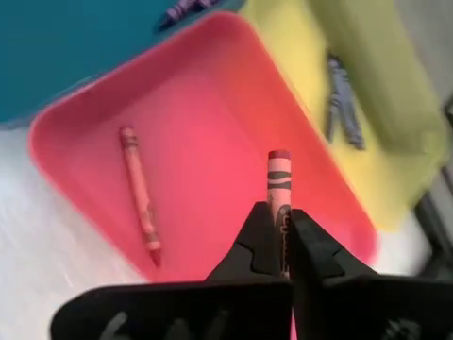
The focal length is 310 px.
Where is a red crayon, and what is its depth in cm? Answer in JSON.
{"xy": [128, 135], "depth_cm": 18.6}
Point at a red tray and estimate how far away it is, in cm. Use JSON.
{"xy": [199, 93], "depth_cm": 21.1}
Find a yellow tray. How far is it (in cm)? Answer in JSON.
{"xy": [388, 176], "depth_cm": 28.6}
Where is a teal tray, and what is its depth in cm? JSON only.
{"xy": [32, 47], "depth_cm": 17.0}
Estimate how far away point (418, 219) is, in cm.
32.2
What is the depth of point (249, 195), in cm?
22.7
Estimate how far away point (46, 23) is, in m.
0.17
